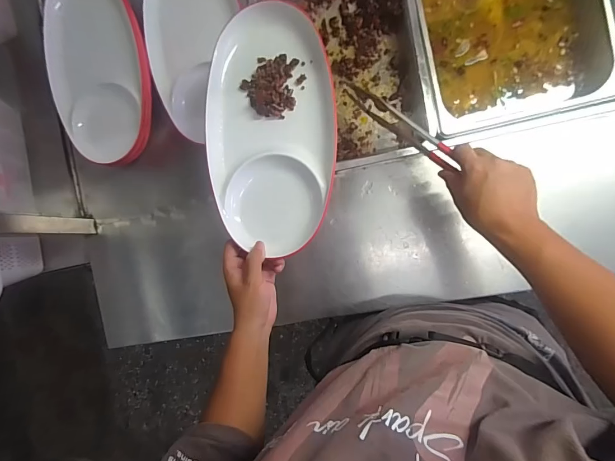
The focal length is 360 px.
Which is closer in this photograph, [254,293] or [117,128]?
[254,293]

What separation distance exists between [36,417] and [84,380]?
26.5 cm

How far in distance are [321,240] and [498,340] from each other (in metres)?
0.305

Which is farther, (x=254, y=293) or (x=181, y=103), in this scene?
(x=181, y=103)

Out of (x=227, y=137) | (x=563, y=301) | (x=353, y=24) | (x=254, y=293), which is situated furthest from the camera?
(x=353, y=24)

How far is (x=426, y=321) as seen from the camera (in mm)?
459

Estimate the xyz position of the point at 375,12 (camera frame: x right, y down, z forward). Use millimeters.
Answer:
(111, -370, 658)

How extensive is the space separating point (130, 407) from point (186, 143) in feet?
4.545

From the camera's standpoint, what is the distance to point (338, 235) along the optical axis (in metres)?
0.631

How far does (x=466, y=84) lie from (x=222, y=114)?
42.0cm

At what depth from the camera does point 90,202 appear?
0.673 meters

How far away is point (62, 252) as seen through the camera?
719mm

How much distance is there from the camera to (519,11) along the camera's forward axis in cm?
65.0

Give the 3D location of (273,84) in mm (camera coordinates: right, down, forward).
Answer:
(-50, -197, 504)

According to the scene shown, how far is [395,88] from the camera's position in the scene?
0.666m

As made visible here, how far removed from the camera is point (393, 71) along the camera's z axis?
2.191 feet

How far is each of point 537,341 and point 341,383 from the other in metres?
0.296

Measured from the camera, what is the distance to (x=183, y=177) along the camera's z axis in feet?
2.082

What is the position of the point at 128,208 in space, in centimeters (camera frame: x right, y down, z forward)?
(-34.5, -4.0, 66.2)

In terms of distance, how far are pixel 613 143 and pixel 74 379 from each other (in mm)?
1938

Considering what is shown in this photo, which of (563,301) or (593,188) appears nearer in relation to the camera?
(563,301)

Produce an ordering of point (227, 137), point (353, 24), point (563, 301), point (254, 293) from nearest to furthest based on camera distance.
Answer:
point (563, 301), point (254, 293), point (227, 137), point (353, 24)

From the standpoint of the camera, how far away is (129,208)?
0.662 metres
